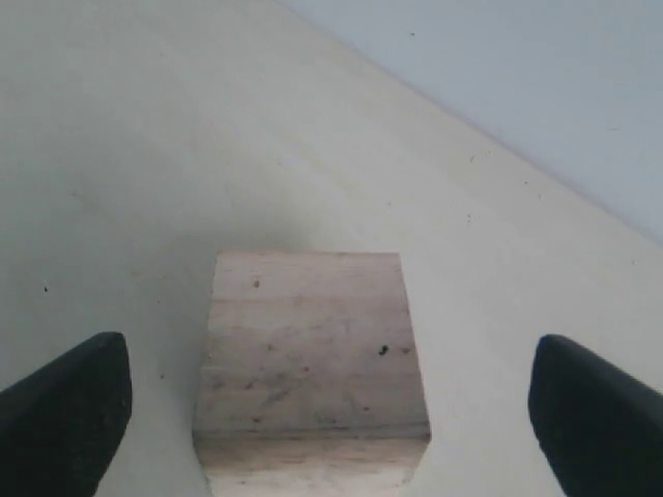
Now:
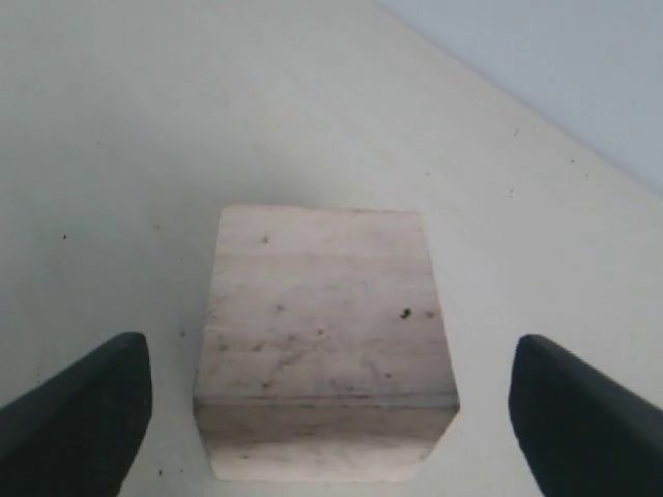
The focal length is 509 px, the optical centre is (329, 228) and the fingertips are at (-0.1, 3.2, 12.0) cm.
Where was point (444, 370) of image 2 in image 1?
[418, 402]
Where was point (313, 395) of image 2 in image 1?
[299, 427]
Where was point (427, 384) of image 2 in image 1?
[401, 416]
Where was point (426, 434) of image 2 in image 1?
[404, 460]
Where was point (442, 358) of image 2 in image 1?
[416, 391]
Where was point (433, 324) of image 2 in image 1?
[408, 359]
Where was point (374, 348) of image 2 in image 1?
[354, 383]
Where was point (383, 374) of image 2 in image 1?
[362, 407]
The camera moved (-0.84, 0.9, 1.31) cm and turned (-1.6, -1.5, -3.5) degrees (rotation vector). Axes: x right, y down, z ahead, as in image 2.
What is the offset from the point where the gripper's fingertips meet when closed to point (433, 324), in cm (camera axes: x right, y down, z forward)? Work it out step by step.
Same point in image 1: (408, 359)
Lens distortion: small
Without the rotation = (408, 359) rotated by (1.6, 1.5, 3.5) degrees = (413, 349)
Parallax in y = 349 − 324 = 25 px
Pixels from centre = 349 − 228 = 121 px
Depth = (focal length × move down − pixels from centre × move ahead) ÷ parallax = (509 × 0.9 − 121 × 1.31) ÷ 25 = (458.1 − 158.51) ÷ 25 = 299.59 ÷ 25 = 12.0 cm
Right of the camera = (x − centre x) × depth ÷ focal length = (433 − 329) × 12.0 ÷ 509 = 2.5 cm
Down from the camera = (y − centre y) × depth ÷ focal length = (324 − 228) × 12.0 ÷ 509 = 2.3 cm
Offset = (right, down, depth) − fingertips = (2.5, 2.3, 12.0) − (-0.1, 3.2, 12.0) = (2.6, -0.9, 0.0) cm
Between the fingers? maybe
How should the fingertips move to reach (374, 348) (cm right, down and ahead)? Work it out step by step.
Same point in image 1: (354, 383)
Lens distortion: small
Without the rotation = (354, 383) rotated by (1.6, 1.5, 3.5) degrees = (358, 369)
Parallax in y = 369 − 348 = 21 px
Pixels from centre = 369 − 228 = 141 px
Depth = (focal length × move down − pixels from centre × move ahead) ÷ parallax = (509 × 0.9 − 141 × 1.31) ÷ 21 = (458.1 − 184.71) ÷ 21 = 273.39 ÷ 21 = 13.0 cm
Right of the camera = (x − centre x) × depth ÷ focal length = (374 − 329) × 13.0 ÷ 509 = 1.1 cm
Down from the camera = (y − centre y) × depth ÷ focal length = (348 − 228) × 13.0 ÷ 509 = 3.1 cm
Offset = (right, down, depth) − fingertips = (1.1, 3.1, 13.0) − (-0.1, 3.2, 12.0) = (1.2, -0.1, 1.0) cm
Between the fingers? maybe
